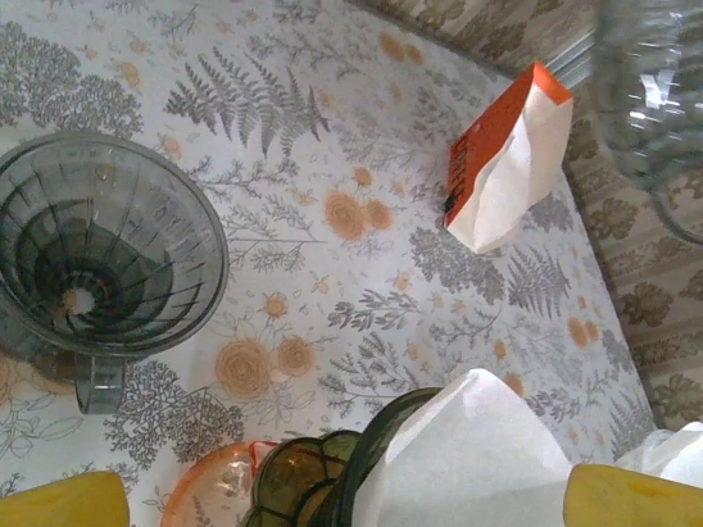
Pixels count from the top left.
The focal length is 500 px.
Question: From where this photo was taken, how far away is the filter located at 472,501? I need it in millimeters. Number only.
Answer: 201

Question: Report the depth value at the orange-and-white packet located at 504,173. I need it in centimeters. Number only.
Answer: 47.3

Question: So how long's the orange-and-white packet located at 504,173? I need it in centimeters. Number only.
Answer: 17.4

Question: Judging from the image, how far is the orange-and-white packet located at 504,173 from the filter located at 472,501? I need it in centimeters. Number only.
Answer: 35.7

